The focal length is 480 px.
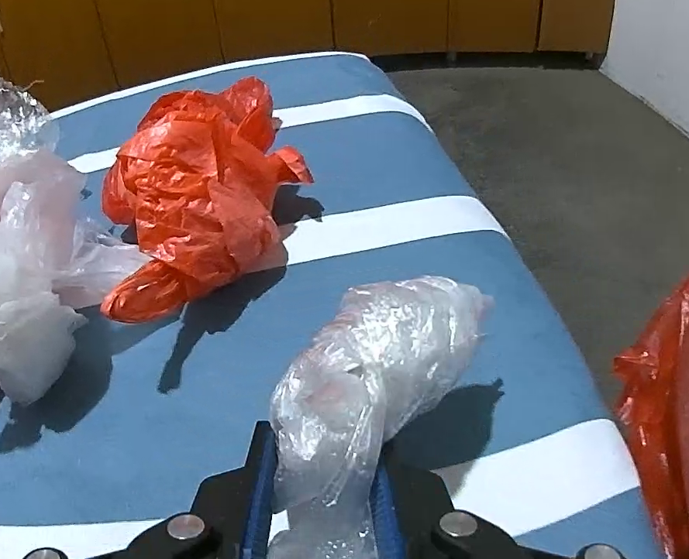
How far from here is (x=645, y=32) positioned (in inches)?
53.92

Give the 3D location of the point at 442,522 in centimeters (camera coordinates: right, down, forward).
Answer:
(1.8, 4.2, 7.4)

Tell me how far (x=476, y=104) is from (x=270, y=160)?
1.387m

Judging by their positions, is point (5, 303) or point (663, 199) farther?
point (663, 199)

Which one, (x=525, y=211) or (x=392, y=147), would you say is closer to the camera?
(x=392, y=147)

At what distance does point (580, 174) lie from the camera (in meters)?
1.135

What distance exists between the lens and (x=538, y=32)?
61.34 inches

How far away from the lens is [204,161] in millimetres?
178

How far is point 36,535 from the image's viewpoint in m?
0.117

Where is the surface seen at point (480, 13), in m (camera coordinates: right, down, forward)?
(0.493, -0.964, 1.483)

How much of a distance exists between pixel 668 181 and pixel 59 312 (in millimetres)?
1458

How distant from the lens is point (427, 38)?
5.037 ft

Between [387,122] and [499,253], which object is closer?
[499,253]

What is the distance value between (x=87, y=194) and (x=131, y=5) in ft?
4.517

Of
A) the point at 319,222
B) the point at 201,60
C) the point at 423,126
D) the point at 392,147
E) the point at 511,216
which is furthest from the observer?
the point at 201,60

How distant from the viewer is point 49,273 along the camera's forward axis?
14.7 cm

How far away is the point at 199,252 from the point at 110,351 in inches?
2.25

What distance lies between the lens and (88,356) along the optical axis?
172 millimetres

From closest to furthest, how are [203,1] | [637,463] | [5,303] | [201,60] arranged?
[5,303] < [637,463] < [203,1] < [201,60]

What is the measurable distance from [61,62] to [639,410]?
5.709 ft

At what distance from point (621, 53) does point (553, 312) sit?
1.971 metres

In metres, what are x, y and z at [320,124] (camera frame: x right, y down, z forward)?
(-0.015, -0.100, 0.296)

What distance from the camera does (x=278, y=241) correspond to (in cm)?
21.4
